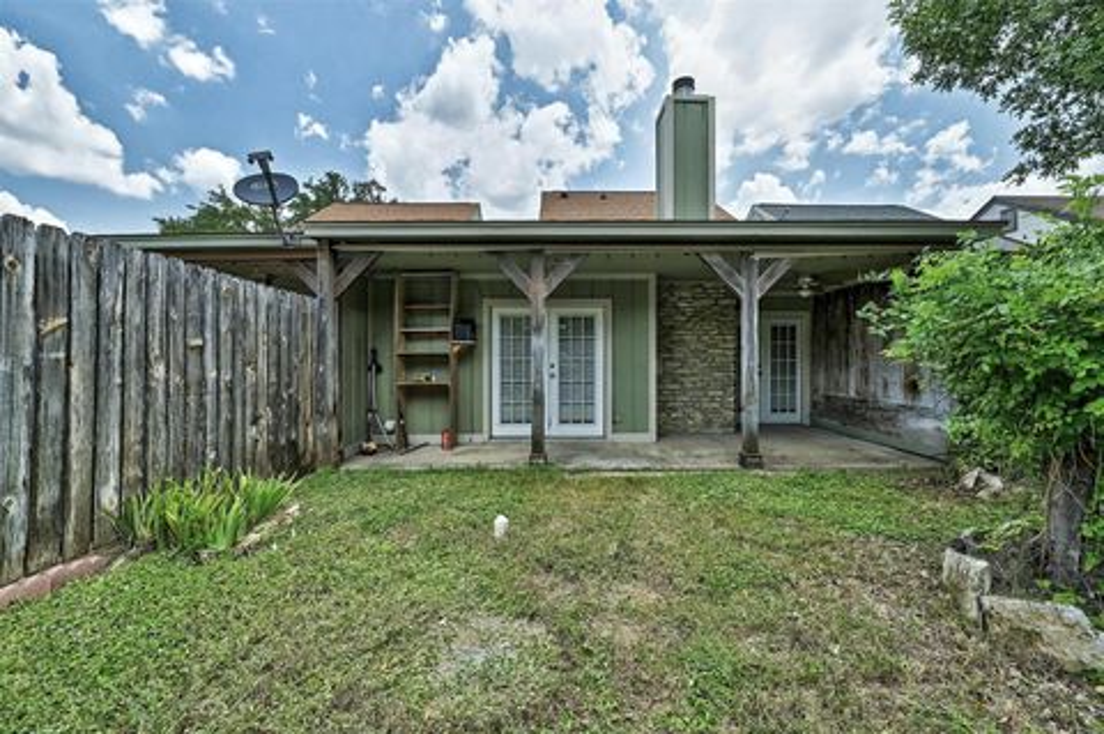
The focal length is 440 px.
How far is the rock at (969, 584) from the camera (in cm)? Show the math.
Opposite edges: (968, 554), (968, 618)
Actual span ≈ 28.7 cm
Span in pixels = 618 - 554 = 64 px
Depth = focal length × actual span / span in pixels = 440 × 28.7 / 64 = 197.3 cm
